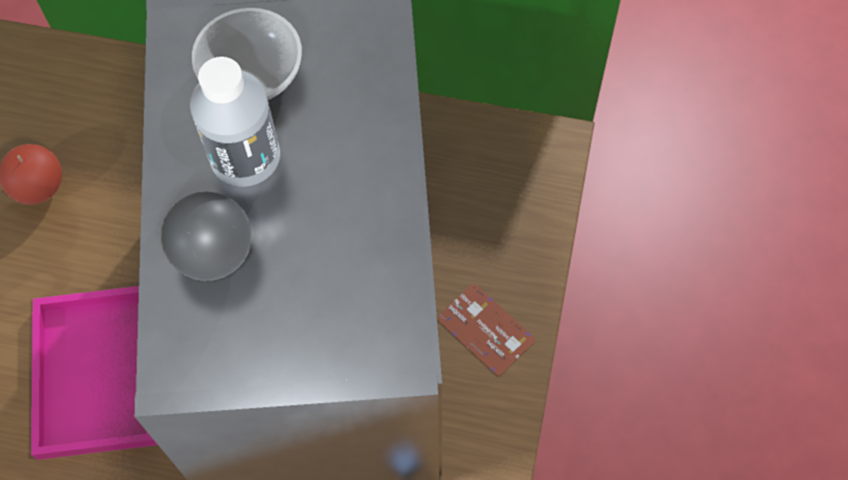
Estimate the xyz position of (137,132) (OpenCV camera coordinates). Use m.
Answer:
(-0.306, -0.115, 1.289)

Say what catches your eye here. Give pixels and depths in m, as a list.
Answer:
- tray (85, 374): 1.174 m
- card (486, 329): 1.190 m

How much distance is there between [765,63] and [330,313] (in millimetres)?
1672

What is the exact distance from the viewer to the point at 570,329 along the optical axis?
2.126m

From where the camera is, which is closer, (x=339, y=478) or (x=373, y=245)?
(x=373, y=245)

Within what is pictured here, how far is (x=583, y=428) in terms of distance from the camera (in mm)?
2052

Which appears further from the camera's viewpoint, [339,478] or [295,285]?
[339,478]

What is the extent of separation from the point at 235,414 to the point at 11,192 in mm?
471

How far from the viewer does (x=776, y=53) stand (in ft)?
7.729

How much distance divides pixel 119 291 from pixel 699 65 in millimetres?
1478

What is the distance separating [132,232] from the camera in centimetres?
124.0

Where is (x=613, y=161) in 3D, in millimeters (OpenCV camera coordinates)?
(356, -147, 2262)

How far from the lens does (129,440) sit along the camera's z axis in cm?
113.1

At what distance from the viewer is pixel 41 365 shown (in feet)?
3.838

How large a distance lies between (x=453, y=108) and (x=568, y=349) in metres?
0.908

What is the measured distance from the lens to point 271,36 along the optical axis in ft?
3.242

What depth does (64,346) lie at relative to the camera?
118.7 cm

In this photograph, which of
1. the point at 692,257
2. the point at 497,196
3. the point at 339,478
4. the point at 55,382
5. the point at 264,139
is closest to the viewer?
the point at 264,139
